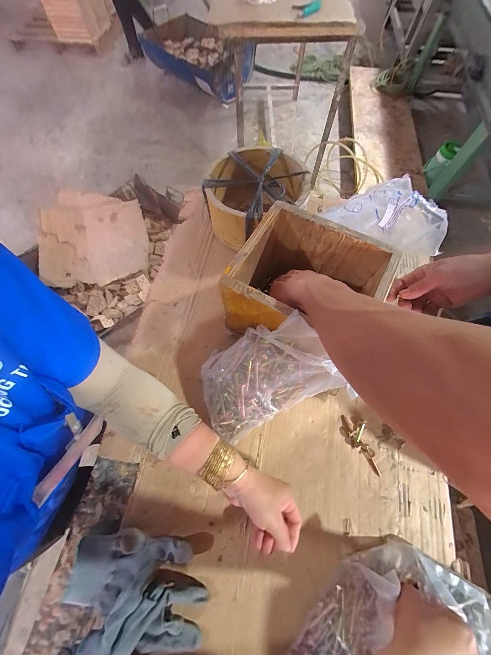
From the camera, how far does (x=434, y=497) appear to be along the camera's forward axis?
0.37m

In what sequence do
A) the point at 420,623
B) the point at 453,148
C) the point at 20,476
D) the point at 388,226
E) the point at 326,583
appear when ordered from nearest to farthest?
1. the point at 20,476
2. the point at 420,623
3. the point at 326,583
4. the point at 388,226
5. the point at 453,148

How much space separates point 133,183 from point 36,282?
5.379 feet

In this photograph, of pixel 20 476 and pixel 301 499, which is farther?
pixel 301 499

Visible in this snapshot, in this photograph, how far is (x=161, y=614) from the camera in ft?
1.00

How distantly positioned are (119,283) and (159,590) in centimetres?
132.4

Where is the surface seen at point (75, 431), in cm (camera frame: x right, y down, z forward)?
(-17.9, 10.9, 24.1)

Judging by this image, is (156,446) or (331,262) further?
(331,262)

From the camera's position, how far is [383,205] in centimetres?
41.8

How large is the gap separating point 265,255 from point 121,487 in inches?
19.28

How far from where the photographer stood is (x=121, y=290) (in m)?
1.32

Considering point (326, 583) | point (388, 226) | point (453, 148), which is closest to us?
point (326, 583)

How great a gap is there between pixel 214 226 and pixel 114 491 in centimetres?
55.5

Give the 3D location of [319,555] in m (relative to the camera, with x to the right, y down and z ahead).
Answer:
(0.113, 0.345, 0.346)

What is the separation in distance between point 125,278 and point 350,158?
182.8 centimetres

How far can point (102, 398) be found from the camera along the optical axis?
293 millimetres

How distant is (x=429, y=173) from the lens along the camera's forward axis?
1.85 metres

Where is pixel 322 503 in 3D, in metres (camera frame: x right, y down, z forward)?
(0.125, 0.283, 0.369)

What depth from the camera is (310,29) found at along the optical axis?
1009 mm

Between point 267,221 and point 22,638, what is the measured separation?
174.2 cm

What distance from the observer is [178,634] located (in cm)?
30.0

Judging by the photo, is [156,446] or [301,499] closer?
[156,446]

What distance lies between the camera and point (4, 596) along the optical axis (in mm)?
945
